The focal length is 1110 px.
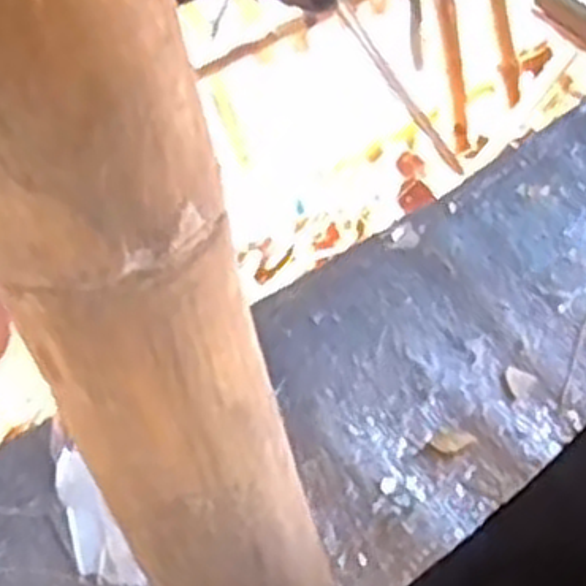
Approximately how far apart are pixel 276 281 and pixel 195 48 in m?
0.340

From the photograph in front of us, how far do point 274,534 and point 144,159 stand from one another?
0.288 m

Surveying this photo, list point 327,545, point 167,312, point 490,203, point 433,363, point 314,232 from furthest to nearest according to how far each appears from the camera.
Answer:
point 314,232 > point 490,203 > point 433,363 > point 327,545 > point 167,312

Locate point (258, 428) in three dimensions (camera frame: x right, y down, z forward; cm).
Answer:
(-1.8, 7.5, 61.8)

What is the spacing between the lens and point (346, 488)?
831 millimetres

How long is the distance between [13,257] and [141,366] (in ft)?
0.271

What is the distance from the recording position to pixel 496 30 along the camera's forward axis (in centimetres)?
169.1

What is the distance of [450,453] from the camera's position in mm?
837

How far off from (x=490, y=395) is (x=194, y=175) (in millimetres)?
435

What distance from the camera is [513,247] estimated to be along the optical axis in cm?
96.1

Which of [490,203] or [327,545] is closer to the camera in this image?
[327,545]

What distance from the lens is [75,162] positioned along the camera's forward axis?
45.8cm

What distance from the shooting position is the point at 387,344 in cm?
91.4

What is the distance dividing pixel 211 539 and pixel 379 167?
1183mm

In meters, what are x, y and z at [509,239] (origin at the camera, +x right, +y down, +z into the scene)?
(0.191, -0.047, 0.967)

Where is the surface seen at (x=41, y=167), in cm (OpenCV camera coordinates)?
(-9.7, -4.9, 45.6)

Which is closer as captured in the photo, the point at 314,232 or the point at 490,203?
the point at 490,203

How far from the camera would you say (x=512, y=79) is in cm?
178.3

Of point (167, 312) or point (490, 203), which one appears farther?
point (490, 203)

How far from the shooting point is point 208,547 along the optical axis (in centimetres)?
64.9

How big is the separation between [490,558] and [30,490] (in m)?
0.363

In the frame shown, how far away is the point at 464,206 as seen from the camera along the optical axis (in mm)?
1009

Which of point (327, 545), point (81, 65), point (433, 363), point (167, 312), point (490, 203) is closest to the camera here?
point (81, 65)
